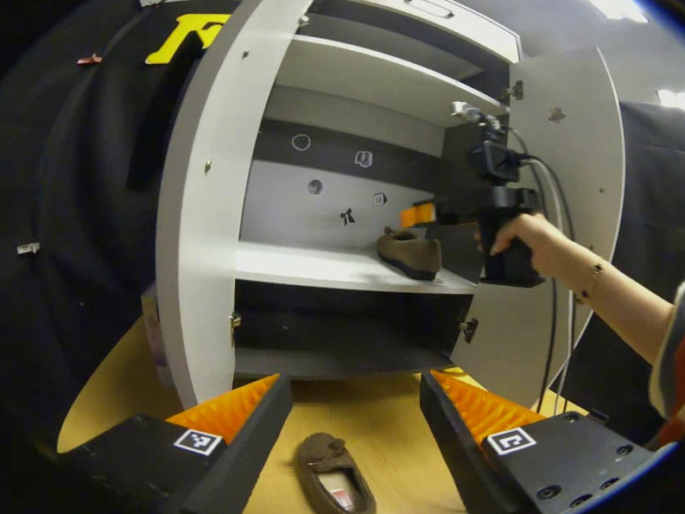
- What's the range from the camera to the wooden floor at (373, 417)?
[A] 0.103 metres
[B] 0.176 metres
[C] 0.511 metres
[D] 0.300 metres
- [C] 0.511 metres
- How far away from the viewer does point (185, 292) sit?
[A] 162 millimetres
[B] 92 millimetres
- [A] 162 millimetres
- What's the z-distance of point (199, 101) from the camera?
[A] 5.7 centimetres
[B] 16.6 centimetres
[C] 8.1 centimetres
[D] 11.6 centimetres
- [D] 11.6 centimetres
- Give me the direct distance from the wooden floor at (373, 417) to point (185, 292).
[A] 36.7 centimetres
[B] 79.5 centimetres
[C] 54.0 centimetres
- [C] 54.0 centimetres
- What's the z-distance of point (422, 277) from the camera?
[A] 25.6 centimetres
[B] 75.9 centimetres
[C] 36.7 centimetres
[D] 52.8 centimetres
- [D] 52.8 centimetres
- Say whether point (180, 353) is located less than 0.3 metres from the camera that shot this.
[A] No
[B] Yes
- [B] Yes
